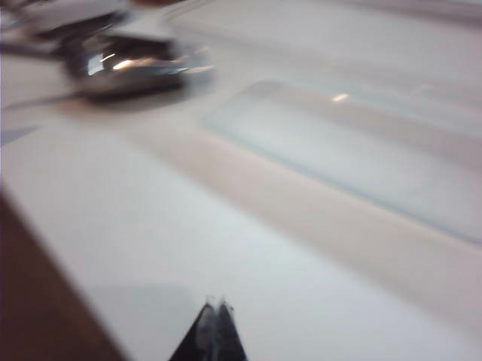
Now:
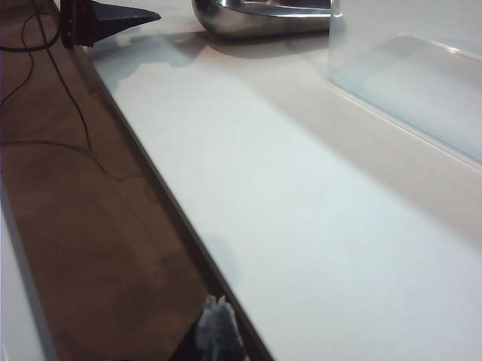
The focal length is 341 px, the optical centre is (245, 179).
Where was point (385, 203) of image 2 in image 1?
[247, 234]
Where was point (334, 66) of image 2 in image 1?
[203, 113]
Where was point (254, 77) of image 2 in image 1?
[129, 132]
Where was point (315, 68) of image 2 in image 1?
[187, 116]
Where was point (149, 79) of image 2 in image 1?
[20, 146]
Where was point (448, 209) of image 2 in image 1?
[298, 229]
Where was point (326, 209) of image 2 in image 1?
[194, 250]
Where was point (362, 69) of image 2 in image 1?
[228, 113]
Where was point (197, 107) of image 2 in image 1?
[70, 168]
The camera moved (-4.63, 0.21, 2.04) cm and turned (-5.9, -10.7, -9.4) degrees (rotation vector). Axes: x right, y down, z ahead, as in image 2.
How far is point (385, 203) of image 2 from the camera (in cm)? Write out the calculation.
Same point in image 1: (247, 234)
Lens distortion: small
With the camera's turn undone = (247, 234) rotated by (5.9, 10.7, 9.4) degrees = (305, 204)
Shift in x = 305 - 385 = -80 px
Pixels from centre = 305 - 245 = 60 px
Depth = (focal length · move right - pixels from centre · move ahead) / shift = (341 · (-4.63) - 60 · 2.04) / (-80) = (-1578.83 - 122.4) / (-80) = -1701.23 / (-80) = 21.3 cm
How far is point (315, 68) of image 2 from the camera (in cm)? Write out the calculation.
Same point in image 1: (187, 116)
Lens distortion: small
With the camera's turn undone = (187, 116) rotated by (5.9, 10.7, 9.4) degrees = (264, 76)
Shift in x = 264 - 315 = -51 px
Pixels from centre = 264 - 245 = 19 px
Depth = (focal length · move right - pixels from centre · move ahead) / shift = (341 · (-4.63) - 19 · 2.04) / (-51) = (-1578.83 - 38.76) / (-51) = -1617.59 / (-51) = 31.7 cm
